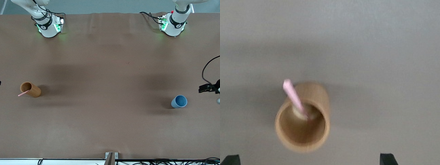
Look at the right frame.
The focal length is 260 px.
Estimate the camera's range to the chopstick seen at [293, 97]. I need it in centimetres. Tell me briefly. Approximately 38 centimeters.
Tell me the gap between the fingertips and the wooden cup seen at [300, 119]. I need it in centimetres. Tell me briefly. Close to 34 centimeters.
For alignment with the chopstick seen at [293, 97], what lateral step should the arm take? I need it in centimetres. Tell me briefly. It comes to 4 centimeters left.
